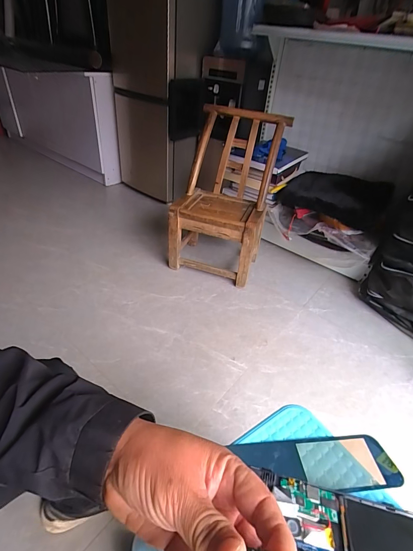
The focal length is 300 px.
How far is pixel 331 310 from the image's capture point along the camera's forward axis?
1327 millimetres

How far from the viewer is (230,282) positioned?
1445mm

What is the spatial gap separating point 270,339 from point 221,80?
1.32 meters

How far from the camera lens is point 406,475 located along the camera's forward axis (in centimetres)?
84.1

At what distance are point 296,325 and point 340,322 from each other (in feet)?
0.63

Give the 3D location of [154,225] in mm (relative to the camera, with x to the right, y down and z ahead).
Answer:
(-320, -307, 1864)

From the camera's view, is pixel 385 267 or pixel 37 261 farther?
pixel 37 261

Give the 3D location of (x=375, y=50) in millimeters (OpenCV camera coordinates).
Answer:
(652, -867, 1158)

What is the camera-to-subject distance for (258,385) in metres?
0.99

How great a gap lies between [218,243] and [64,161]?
162.9 centimetres

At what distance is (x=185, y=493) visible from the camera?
197 mm

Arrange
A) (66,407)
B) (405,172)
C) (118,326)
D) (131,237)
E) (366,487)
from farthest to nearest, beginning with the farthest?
(131,237), (405,172), (118,326), (366,487), (66,407)

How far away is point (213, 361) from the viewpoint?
107.1 centimetres

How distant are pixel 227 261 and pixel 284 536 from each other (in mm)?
1450

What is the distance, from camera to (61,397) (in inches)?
10.34

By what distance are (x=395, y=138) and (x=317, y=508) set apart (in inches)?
61.60

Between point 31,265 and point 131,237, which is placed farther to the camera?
point 131,237

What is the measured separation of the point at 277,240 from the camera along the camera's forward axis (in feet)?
5.47

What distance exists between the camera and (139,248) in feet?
5.52

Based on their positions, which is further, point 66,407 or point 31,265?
point 31,265

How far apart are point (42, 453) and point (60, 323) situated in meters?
1.03

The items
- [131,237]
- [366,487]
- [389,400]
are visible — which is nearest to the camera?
[366,487]

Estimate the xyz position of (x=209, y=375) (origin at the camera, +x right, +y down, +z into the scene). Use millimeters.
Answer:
(11, 341, 1027)
